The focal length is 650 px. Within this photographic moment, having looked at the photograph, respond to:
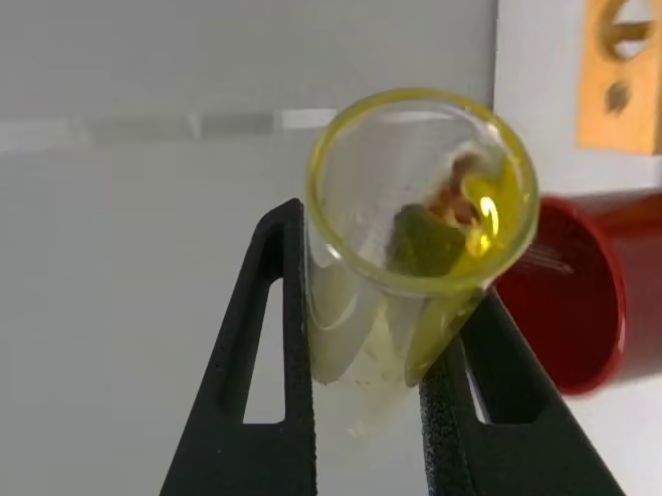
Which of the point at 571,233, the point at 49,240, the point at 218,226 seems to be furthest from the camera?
the point at 218,226

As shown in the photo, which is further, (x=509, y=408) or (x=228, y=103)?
(x=228, y=103)

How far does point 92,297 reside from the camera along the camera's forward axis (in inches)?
15.59

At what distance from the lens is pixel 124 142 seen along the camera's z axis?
0.377 m

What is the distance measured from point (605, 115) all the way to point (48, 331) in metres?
0.331

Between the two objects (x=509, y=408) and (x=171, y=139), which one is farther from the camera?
(x=171, y=139)

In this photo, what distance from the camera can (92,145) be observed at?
373mm

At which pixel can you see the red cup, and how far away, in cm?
(651,286), 23.6 cm

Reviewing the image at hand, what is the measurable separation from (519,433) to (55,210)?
13.87 inches

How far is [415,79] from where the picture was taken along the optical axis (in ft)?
1.392

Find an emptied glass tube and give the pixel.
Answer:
(409, 231)

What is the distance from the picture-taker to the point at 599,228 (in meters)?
0.239

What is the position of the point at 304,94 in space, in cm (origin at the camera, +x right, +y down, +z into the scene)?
(-1.7, -9.5, 40.3)

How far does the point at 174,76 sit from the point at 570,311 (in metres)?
0.251

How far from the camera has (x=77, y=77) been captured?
14.19 inches

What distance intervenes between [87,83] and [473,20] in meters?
0.246

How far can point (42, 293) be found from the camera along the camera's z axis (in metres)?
0.386

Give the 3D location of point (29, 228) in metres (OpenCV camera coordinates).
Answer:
(-0.178, -0.012, 0.373)

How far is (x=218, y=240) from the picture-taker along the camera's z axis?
1.351 feet
